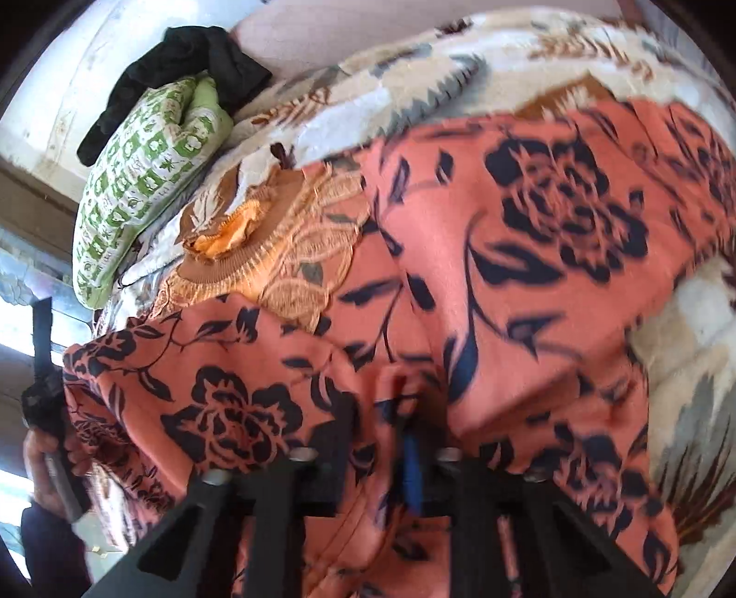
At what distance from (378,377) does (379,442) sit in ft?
0.10

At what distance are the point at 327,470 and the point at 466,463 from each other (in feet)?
0.13

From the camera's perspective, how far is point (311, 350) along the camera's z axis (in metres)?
0.15

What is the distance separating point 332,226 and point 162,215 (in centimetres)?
40.0

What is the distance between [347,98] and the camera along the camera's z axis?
0.876ft

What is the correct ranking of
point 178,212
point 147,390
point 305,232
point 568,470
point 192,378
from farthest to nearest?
point 178,212 → point 305,232 → point 192,378 → point 147,390 → point 568,470

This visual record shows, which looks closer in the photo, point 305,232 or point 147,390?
point 147,390

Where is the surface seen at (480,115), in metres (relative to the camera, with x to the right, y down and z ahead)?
(0.085, -0.145, 0.175)

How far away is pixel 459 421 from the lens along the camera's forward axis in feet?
0.28

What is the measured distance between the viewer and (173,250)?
300mm

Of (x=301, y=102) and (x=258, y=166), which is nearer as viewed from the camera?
(x=258, y=166)

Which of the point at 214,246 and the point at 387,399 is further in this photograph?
the point at 214,246

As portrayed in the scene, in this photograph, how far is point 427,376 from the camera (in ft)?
0.38

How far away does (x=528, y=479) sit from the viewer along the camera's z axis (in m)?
0.06

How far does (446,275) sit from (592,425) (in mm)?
81

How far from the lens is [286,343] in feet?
0.50

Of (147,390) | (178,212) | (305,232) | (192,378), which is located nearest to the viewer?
(147,390)

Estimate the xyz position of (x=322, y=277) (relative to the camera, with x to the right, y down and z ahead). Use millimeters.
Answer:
(-27, -13, 170)

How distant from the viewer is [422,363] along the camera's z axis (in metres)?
0.12

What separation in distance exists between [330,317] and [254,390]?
58mm

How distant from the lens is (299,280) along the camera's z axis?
17.7 centimetres

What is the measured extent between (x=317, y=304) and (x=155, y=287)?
0.30 m

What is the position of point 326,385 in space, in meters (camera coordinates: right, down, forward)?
(-0.020, 0.041, 0.131)
